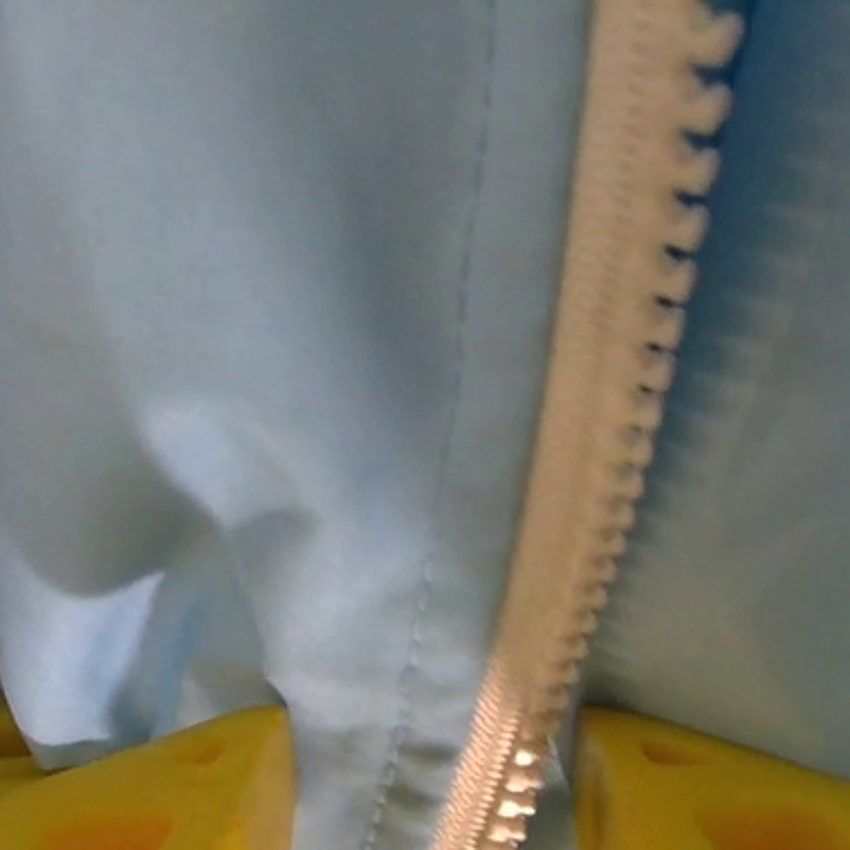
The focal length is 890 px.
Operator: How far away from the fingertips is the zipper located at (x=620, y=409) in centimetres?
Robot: About 4.5 cm straight-line.
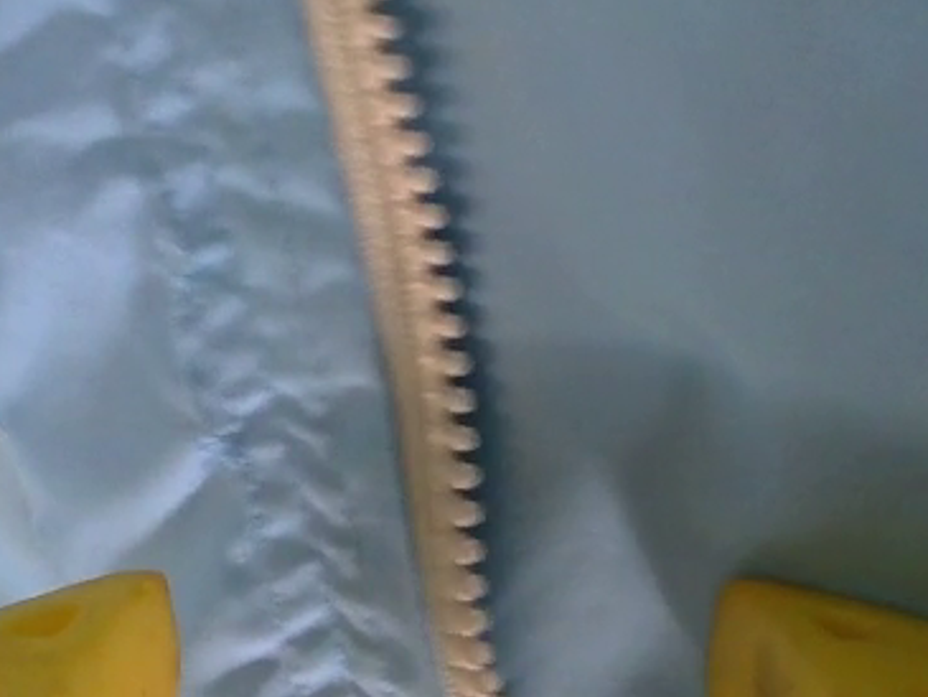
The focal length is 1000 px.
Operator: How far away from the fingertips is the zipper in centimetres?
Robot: About 4.2 cm straight-line.
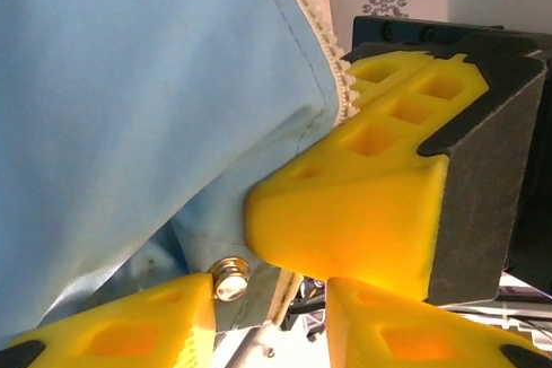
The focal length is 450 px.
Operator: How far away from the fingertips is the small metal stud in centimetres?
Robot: About 1.0 cm straight-line.
